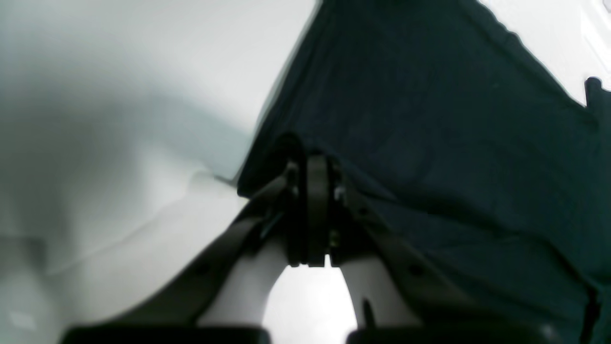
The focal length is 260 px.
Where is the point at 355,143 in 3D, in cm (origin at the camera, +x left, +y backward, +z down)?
(-3.7, -21.1, -2.6)

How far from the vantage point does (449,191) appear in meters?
0.231

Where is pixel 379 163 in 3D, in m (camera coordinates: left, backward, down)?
(-0.056, -0.211, -0.009)

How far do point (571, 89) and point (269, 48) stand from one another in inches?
16.41

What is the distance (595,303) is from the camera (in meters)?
0.275

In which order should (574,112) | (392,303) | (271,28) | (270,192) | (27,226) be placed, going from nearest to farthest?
(392,303) → (270,192) → (27,226) → (271,28) → (574,112)

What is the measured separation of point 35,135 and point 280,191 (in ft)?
0.524

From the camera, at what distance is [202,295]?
54 millimetres

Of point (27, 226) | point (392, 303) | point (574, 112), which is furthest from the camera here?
point (574, 112)

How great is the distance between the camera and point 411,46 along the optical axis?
26.6 centimetres

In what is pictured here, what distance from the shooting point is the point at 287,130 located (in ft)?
0.658

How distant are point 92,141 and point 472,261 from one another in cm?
30.9

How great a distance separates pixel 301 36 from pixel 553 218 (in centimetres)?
32.2

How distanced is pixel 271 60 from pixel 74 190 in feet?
0.509

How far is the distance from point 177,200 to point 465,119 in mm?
273

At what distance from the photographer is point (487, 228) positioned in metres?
0.243

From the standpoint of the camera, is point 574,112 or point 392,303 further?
point 574,112

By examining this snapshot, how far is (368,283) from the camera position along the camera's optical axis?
7.4 centimetres

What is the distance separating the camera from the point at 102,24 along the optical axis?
16.9 cm

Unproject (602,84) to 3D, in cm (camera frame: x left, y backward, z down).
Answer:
(-43.9, -37.9, -13.6)

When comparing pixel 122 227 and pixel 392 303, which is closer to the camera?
pixel 392 303

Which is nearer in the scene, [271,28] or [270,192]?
[270,192]

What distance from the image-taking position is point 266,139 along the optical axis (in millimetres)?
192
